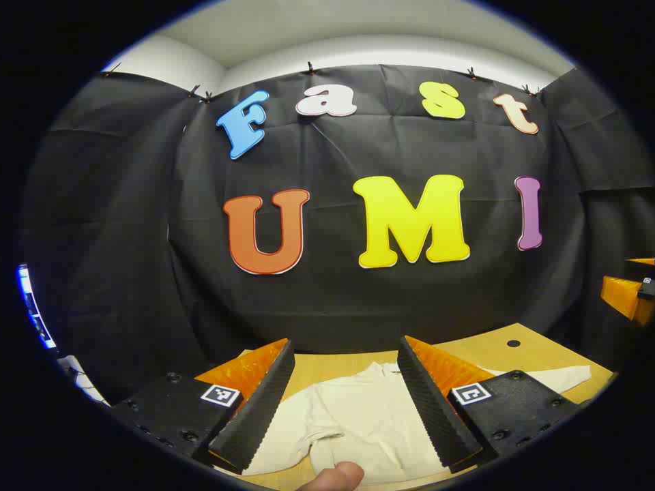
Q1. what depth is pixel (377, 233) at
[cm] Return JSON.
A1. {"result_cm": 58.4}

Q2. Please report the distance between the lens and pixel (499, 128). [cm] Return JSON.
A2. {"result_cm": 51.9}

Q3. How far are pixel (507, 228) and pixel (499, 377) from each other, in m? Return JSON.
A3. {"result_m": 0.706}

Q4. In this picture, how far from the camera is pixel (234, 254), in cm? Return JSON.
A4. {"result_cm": 66.9}

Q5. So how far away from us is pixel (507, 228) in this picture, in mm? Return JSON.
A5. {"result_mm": 527}

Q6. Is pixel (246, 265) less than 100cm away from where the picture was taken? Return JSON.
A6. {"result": true}

